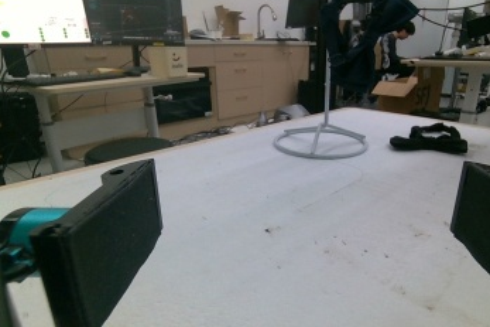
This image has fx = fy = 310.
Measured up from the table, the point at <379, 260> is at 0 cm.
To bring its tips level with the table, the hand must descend 9 cm.
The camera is 14 cm above the table.
